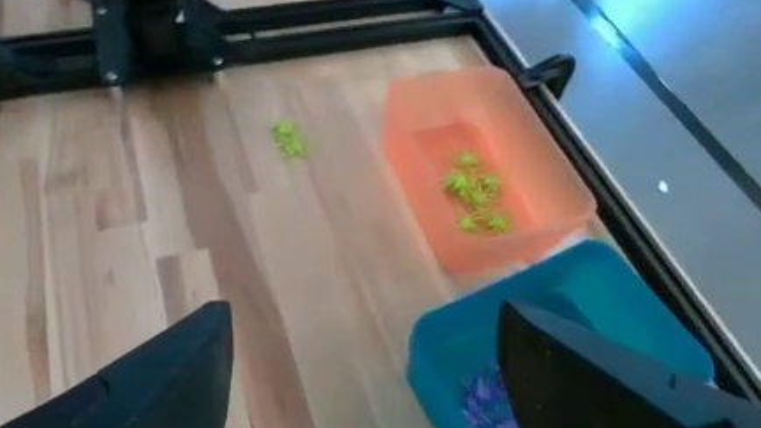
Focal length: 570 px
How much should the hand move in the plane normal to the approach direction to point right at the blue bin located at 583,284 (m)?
right: 0.207 meters and down: 0.155 meters

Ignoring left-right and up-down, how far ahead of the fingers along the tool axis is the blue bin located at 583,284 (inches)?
12.9 inches

